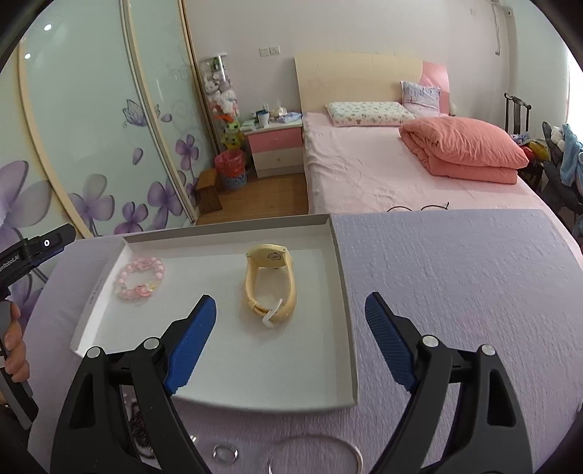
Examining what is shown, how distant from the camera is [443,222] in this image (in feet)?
0.90

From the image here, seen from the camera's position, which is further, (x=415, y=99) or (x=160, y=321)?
(x=415, y=99)

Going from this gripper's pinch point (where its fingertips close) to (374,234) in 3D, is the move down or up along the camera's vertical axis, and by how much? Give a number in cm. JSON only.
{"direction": "up", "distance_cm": 3.9}

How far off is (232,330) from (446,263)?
0.25 m

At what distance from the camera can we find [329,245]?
25.8 cm

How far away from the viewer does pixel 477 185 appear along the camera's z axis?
820mm

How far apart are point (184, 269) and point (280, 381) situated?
0.19m

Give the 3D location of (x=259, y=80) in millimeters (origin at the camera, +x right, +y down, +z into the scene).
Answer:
(-275, -1382, 1627)

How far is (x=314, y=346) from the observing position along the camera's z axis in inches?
7.19

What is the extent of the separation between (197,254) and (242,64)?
6.539 feet

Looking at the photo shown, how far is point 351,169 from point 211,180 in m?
1.09

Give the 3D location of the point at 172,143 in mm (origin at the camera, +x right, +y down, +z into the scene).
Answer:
(-823, -646, 1305)

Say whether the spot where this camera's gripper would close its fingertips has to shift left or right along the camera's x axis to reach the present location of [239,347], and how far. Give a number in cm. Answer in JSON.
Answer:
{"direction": "left", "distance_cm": 4.9}

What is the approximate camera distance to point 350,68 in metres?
1.47

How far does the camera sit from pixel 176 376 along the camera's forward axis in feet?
0.20

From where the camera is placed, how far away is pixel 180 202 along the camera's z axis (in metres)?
1.47

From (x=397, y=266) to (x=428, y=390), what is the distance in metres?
0.20

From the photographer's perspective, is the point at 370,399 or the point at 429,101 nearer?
the point at 370,399

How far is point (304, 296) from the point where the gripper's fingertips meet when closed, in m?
0.10

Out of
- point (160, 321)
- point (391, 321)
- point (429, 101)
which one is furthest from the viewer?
point (429, 101)

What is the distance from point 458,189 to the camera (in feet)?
2.66

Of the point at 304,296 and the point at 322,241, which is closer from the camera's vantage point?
the point at 304,296

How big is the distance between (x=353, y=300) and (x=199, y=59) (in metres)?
2.26

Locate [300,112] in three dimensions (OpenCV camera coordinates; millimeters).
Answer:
(84, -1120, 1810)

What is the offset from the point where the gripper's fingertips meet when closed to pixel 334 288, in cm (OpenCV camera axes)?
(4.3, 1.6, 9.2)

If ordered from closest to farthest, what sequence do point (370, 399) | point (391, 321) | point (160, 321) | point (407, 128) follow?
point (391, 321) → point (370, 399) → point (160, 321) → point (407, 128)

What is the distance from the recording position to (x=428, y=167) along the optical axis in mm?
945
